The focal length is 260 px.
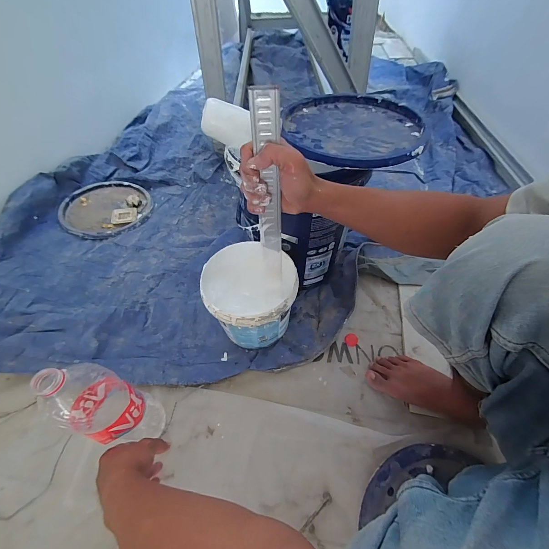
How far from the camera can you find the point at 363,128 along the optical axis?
1.804 ft

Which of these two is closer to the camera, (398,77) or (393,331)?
(393,331)

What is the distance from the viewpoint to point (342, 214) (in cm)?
39.0

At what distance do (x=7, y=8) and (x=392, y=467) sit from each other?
2.30 m

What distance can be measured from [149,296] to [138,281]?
6.3cm

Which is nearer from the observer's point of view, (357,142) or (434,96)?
(357,142)

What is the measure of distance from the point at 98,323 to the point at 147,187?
62.1 centimetres

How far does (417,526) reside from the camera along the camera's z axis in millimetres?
187

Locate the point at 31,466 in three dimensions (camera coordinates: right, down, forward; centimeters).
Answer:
(-46.9, 37.2, 50.2)

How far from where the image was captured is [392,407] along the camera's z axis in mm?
555

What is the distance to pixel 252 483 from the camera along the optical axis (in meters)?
0.48

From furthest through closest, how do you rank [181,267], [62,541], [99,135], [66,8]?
[99,135]
[66,8]
[181,267]
[62,541]

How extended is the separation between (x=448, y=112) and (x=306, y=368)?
146.9 cm

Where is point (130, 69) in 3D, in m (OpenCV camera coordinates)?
(-0.922, -1.307, 1.733)

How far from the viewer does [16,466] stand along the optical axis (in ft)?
1.65

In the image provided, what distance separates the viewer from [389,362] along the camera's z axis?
0.60m

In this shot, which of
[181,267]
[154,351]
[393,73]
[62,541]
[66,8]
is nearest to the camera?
[62,541]

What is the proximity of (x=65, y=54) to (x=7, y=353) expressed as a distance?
182.1 cm

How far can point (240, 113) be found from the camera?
1.617ft

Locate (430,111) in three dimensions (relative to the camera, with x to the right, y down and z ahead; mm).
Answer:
(846, -879, 1438)

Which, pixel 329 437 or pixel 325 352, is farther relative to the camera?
pixel 325 352

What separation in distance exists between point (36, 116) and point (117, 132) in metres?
0.45

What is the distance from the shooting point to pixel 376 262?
29.60 inches
